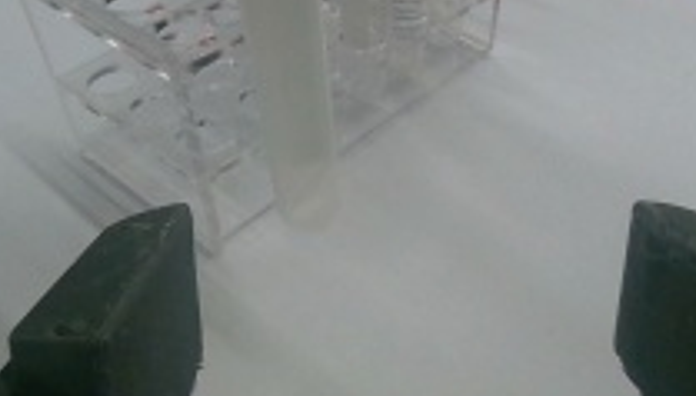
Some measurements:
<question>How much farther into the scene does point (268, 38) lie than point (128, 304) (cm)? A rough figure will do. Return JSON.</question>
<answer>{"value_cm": 12}</answer>
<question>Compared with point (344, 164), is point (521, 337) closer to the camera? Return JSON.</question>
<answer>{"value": true}</answer>
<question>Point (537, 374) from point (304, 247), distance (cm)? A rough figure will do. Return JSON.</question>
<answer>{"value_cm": 8}</answer>
